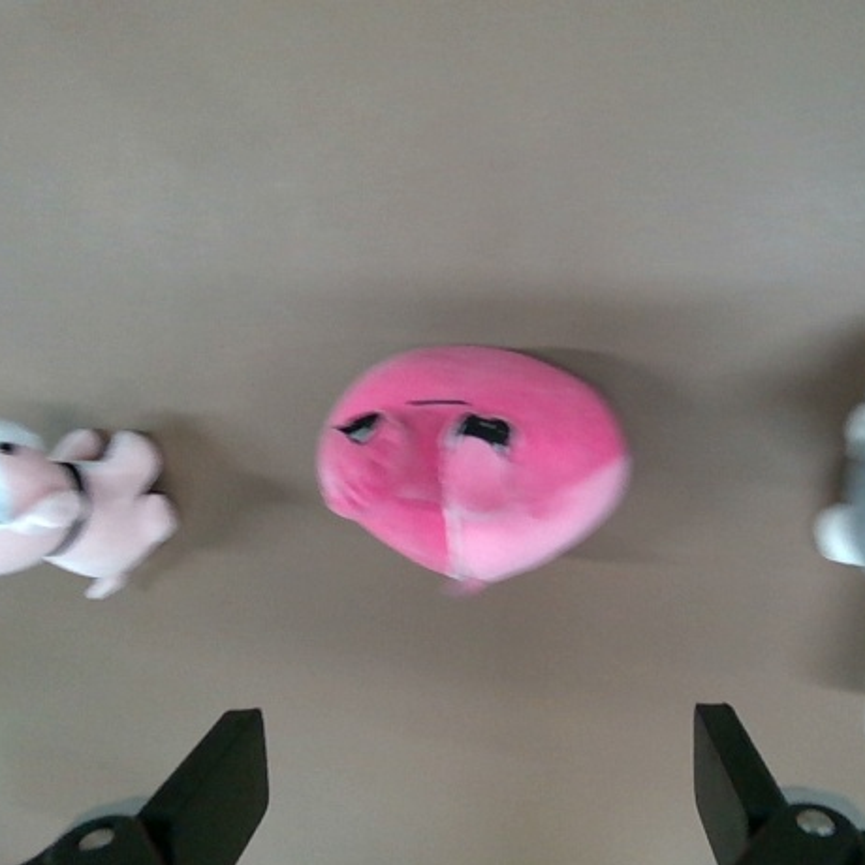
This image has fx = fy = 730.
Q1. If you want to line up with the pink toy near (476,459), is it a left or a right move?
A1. left

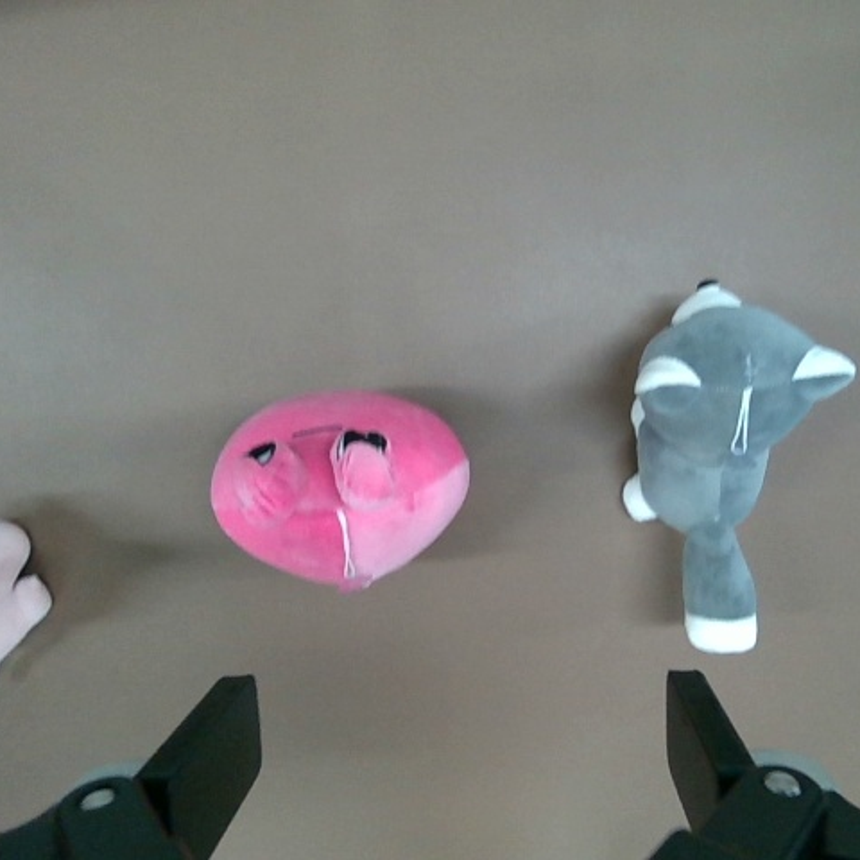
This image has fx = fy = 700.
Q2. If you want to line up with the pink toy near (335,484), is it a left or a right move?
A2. left

